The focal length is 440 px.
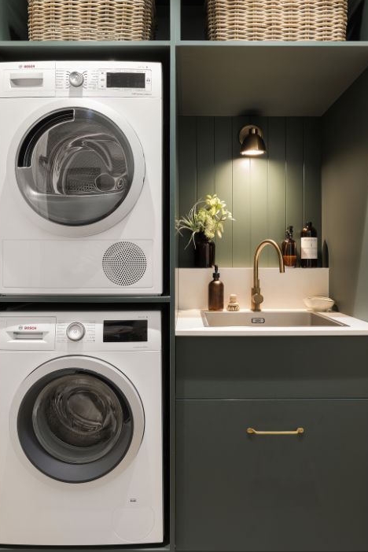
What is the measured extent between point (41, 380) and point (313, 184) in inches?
67.4

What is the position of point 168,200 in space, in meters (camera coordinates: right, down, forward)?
(-0.07, -0.32, 1.88)

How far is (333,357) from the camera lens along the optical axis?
5.58 ft

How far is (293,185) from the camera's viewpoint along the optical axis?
7.93 feet

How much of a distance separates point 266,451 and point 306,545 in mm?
387

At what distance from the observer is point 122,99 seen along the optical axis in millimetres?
1635

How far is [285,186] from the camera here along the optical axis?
242 cm

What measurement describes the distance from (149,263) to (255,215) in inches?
37.8

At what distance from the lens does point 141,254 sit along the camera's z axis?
1.67 metres

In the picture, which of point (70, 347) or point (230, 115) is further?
point (230, 115)

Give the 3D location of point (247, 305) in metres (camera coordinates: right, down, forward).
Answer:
(0.34, 0.16, 2.38)

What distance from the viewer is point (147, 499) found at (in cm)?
169

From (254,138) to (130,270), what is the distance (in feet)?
3.55

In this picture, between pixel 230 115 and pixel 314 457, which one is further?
pixel 230 115

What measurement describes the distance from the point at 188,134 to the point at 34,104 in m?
0.97

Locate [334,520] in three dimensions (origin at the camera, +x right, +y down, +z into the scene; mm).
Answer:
(578, 934, 1721)

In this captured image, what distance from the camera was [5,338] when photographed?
1682 millimetres

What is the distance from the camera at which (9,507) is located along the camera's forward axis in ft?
5.58

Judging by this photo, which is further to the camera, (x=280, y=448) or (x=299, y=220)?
(x=299, y=220)

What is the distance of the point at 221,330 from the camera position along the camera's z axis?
1.67m

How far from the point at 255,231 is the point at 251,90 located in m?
0.74
